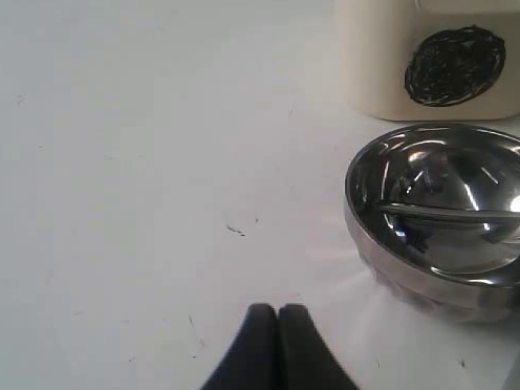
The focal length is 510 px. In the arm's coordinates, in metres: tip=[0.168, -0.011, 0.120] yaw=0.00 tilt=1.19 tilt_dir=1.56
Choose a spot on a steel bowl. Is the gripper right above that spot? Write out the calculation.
Steel bowl: at (471, 229)
Where the gripper would land: below the image
Offset right in the image ~ 0.104 m
Offset up in the image ~ 0.122 m
Image right, in the arm's axes = (cos(yaw), sin(yaw)) = (cos(0.00), sin(0.00)) = (1.000, 0.000)
Image up, in the arm's axes = (-sin(yaw), cos(yaw)) = (0.000, 1.000)
Move = offset right * image right + offset up * image up = 0.104 * (1.000, 0.000) + 0.122 * (0.000, 1.000) = (0.104, 0.122) m
Target = tip + move = (0.168, -0.011) + (0.104, 0.122) = (0.272, 0.111) m
Distance to move = sqrt(0.104**2 + 0.122**2) = 0.160 m
Lined up (within 0.02 m)? 0.160 >= 0.02, so no
